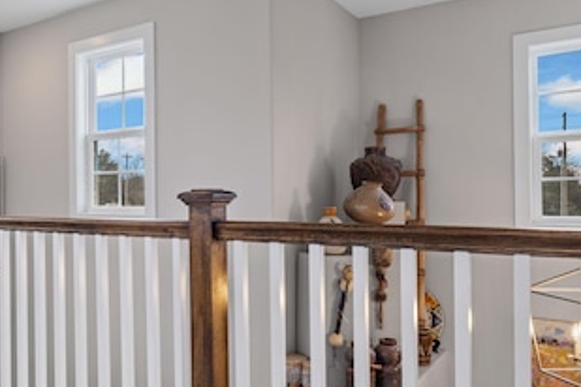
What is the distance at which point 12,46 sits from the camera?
172 inches

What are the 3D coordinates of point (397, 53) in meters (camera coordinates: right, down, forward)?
(0.75, -1.02, 4.33)

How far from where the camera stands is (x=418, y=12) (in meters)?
4.26

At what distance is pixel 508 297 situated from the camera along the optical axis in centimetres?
400

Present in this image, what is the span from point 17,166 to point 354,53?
2755 mm

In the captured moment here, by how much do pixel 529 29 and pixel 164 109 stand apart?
2381mm

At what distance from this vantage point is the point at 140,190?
3.86m

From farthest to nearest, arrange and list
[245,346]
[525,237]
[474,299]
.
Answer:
[474,299]
[245,346]
[525,237]

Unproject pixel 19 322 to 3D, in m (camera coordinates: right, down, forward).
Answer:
(-1.12, 0.53, 2.24)

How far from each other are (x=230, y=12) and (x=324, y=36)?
0.79 metres

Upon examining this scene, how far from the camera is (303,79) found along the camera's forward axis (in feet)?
11.7

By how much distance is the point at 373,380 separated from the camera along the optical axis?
10.8 ft

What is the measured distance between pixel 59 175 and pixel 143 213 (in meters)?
0.88

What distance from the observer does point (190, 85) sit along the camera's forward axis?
349cm

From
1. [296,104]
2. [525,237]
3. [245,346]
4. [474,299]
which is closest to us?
[525,237]

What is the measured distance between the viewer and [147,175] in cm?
369

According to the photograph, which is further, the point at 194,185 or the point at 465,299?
the point at 194,185

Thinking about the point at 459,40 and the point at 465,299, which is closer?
the point at 465,299

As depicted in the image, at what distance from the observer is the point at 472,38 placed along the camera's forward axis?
161 inches

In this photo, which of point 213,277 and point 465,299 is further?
point 213,277

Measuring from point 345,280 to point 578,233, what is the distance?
6.72 ft

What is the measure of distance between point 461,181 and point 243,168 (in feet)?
5.40

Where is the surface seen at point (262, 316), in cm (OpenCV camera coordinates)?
(-17, 69, 321)
